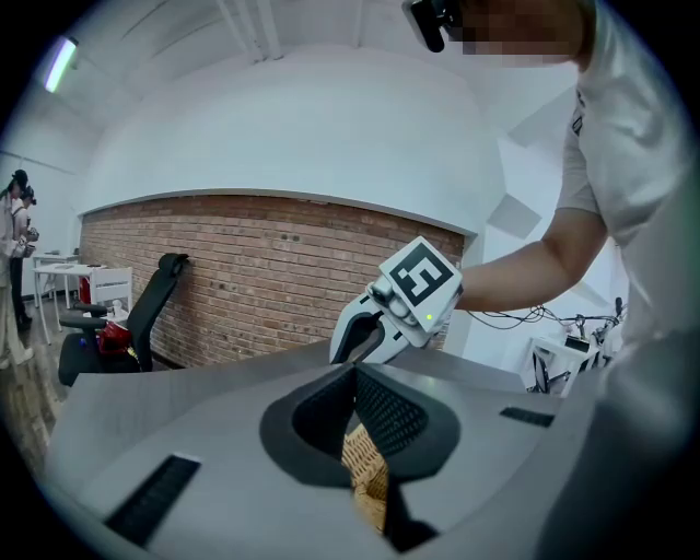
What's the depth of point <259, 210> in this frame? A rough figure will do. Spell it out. eighty-six centimetres
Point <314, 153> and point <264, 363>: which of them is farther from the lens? point <314, 153>
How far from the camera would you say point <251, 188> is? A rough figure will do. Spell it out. seventy-three centimetres
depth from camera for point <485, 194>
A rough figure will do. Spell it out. seventy-four centimetres
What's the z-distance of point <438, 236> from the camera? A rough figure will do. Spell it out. ninety-four centimetres
